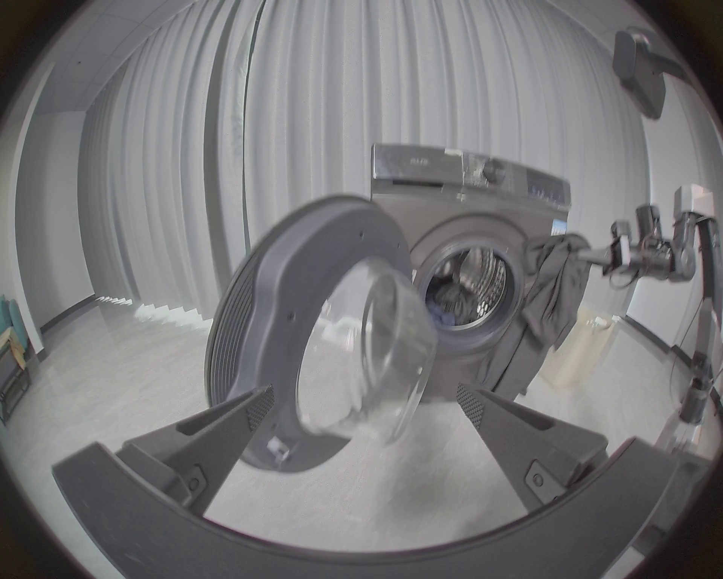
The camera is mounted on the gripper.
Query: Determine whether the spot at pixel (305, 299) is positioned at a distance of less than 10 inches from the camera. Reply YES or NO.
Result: YES
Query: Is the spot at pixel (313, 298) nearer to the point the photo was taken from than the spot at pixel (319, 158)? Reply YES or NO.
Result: YES
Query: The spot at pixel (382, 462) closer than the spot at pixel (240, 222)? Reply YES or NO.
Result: YES
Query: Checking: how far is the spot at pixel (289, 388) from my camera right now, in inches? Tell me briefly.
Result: 6.9 inches, roughly.
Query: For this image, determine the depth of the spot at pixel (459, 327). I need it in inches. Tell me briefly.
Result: Close to 24.7 inches.
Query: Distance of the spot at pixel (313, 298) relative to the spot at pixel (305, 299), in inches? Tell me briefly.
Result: They're about 0.4 inches apart.
